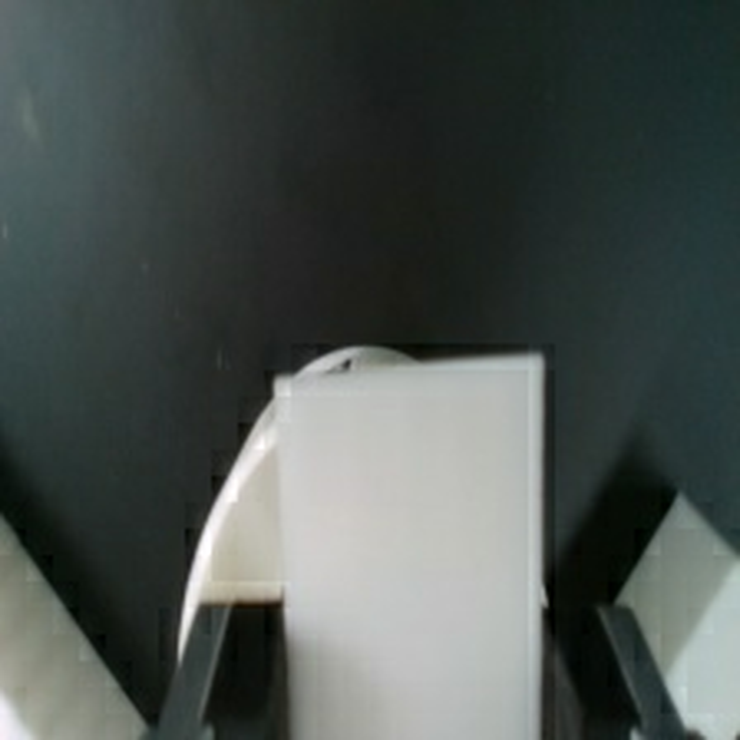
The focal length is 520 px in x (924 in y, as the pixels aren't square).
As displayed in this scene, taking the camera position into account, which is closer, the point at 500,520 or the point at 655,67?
the point at 500,520

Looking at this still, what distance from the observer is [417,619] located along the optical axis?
0.261 ft

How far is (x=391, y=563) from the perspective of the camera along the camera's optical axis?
0.263 ft

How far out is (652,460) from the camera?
0.161m

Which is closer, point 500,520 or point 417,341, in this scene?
point 500,520

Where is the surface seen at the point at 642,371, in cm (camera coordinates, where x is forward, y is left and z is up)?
(15.9, -8.1, -0.1)

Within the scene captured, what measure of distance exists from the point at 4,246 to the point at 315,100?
4.02 inches

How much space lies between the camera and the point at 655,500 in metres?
0.163

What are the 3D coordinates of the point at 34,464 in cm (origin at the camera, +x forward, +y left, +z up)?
(17.1, 11.2, -1.8)

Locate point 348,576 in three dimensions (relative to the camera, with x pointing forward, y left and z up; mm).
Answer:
(80, 4, -18)

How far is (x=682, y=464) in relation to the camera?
16.1 centimetres

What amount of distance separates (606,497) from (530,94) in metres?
0.074

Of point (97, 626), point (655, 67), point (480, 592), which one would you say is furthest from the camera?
point (97, 626)

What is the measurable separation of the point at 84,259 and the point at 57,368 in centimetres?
2.2

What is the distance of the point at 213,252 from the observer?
6.38 inches

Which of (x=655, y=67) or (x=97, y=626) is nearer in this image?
(x=655, y=67)

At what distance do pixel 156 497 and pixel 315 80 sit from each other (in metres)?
0.091

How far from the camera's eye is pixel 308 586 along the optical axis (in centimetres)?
8.1

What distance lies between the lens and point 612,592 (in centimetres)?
16.6

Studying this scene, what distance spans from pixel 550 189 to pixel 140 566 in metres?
0.147

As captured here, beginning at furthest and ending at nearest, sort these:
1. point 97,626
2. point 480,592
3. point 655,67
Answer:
point 97,626, point 655,67, point 480,592

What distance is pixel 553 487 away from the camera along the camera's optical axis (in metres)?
0.164
